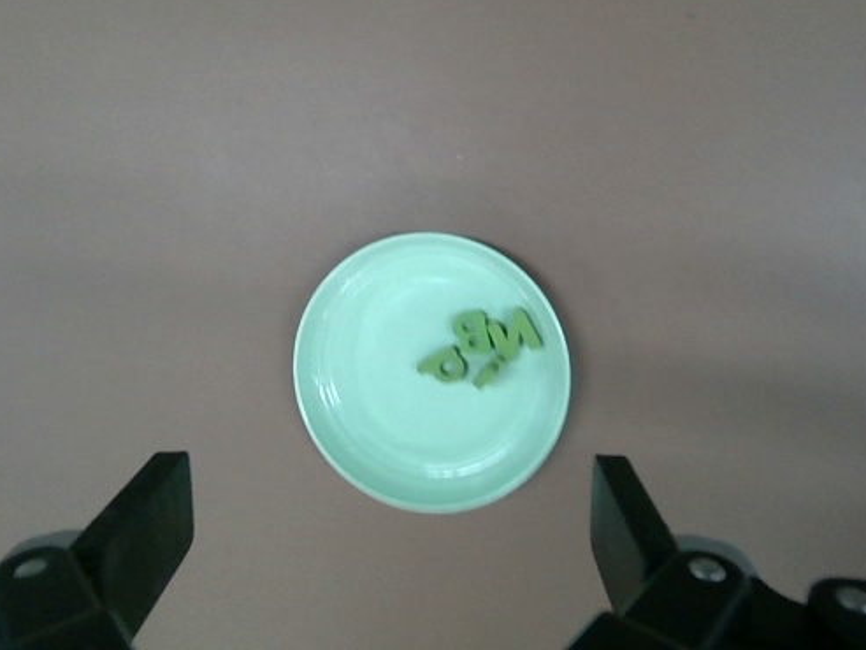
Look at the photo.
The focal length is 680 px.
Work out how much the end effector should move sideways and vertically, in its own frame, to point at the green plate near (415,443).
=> 0.4 centimeters left and 12.2 centimeters down
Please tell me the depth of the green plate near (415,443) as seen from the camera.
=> 50.7 centimeters
